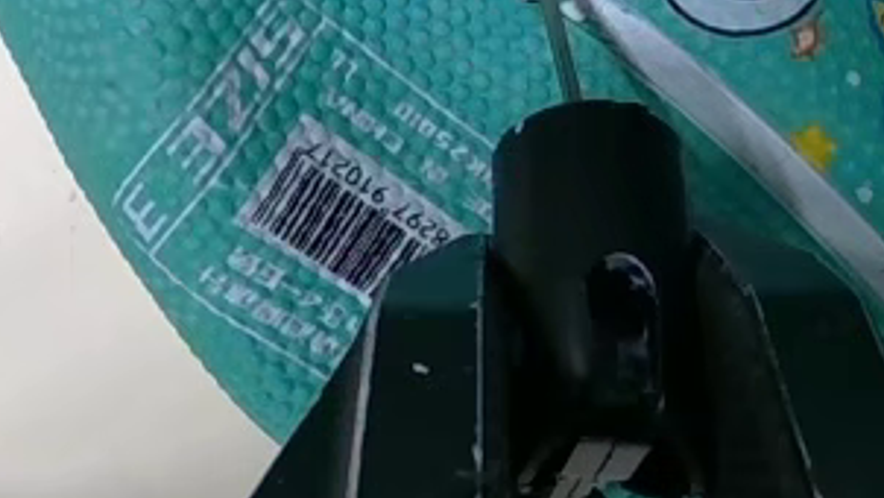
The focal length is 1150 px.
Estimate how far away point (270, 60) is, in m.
0.126
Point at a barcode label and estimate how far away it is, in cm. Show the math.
Location: (329, 203)
Edge pixels: (320, 266), (383, 171)
Span in pixels = √((383 − 320)² + (266 − 171)²) = 114 px
True span ≈ 1.3 cm
Distance = focal length × true span / span in pixels = 1150 × 1.3 / 114 = 13.1 cm
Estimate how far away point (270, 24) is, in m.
0.125
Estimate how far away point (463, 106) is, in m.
0.125
